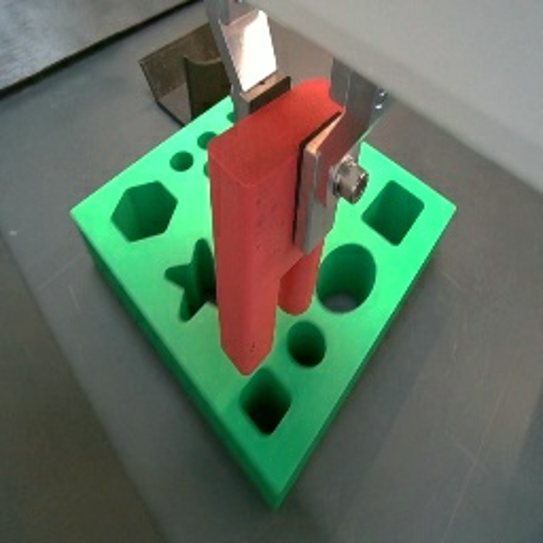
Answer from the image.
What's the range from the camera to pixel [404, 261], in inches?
9.9 inches

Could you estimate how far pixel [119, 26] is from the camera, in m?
0.490 meters

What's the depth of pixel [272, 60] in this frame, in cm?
13.0 centimeters

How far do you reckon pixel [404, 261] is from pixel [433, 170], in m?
0.173 meters

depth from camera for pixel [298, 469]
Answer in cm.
20.0 centimeters

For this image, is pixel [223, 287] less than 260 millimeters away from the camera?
yes

